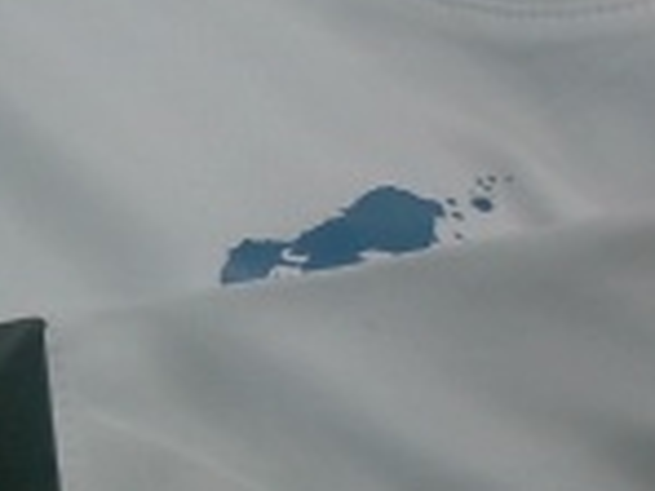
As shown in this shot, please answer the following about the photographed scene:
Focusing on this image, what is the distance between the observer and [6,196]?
0.500 feet

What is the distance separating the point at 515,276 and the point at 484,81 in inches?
1.52

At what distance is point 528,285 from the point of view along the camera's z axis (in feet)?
0.449

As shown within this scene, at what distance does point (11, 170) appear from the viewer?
0.155 metres

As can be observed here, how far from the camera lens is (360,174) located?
151mm

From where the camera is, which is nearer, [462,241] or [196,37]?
[462,241]

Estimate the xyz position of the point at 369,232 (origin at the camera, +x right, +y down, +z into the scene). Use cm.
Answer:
(0.7, -0.2, 14.4)

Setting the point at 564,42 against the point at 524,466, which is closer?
the point at 524,466

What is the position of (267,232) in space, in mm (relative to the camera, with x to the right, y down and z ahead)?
(-9, -2, 145)

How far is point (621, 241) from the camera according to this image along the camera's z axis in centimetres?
13.4

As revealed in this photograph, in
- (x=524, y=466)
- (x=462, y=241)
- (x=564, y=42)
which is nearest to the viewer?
(x=524, y=466)

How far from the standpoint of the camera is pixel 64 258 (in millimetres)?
144

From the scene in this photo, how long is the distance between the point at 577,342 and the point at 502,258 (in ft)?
0.056

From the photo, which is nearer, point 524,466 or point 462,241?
point 524,466

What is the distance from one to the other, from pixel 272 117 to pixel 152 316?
41mm

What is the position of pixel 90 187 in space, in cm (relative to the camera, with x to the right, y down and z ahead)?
(-3.7, -0.9, 15.2)

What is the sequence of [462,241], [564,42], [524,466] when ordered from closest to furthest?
[524,466], [462,241], [564,42]

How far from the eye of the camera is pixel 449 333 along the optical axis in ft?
0.437

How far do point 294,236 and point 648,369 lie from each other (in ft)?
0.178

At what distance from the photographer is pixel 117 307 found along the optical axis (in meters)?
0.139

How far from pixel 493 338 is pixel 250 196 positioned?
0.044m

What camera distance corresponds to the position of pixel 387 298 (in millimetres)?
137
